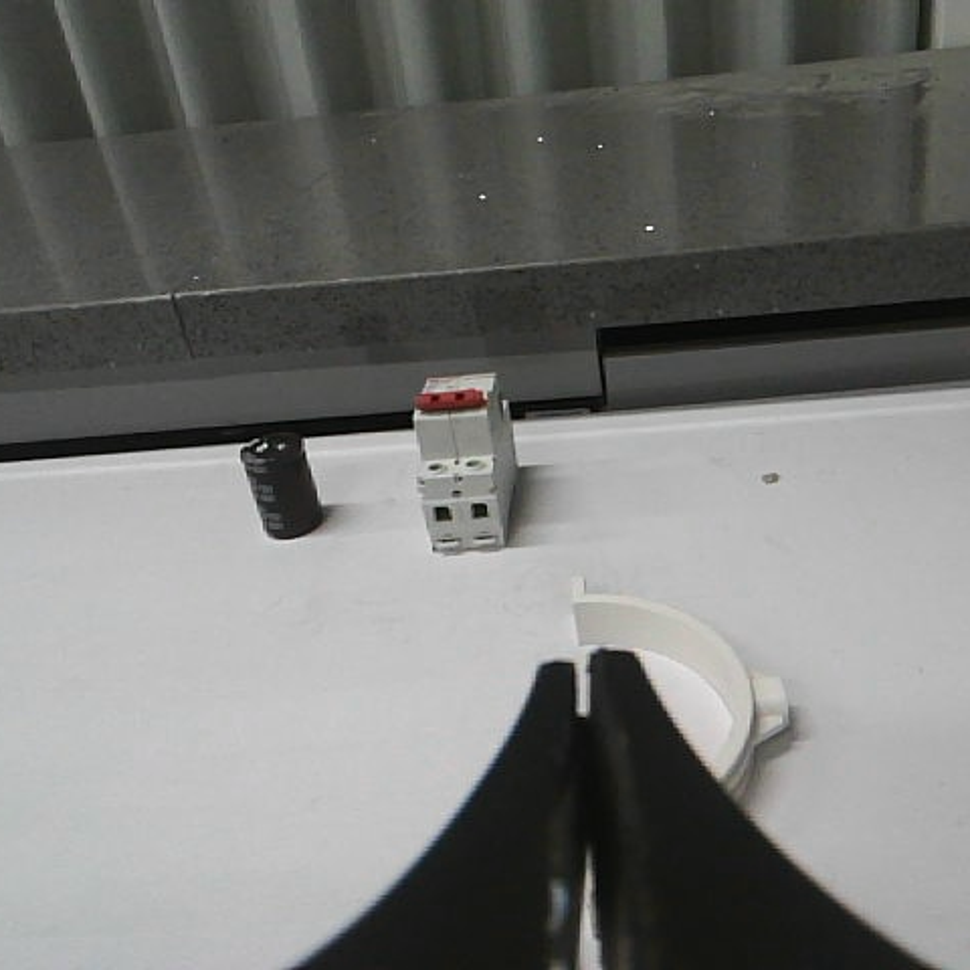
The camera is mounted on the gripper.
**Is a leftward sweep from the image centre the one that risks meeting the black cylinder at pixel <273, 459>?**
yes

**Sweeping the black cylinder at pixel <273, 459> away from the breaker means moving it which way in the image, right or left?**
left

